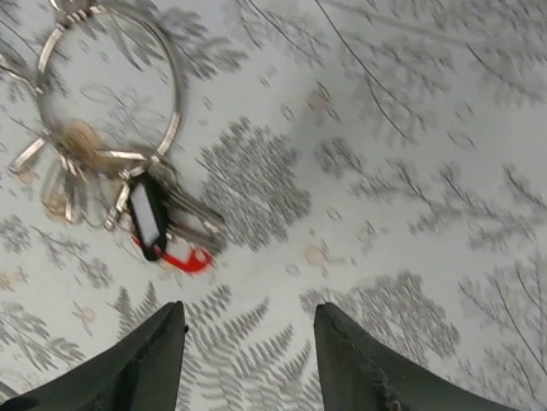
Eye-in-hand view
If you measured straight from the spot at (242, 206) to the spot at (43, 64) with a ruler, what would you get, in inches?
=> Approximately 5.1 inches
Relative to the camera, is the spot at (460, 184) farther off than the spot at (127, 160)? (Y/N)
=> N
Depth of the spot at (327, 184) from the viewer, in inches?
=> Approximately 9.2 inches
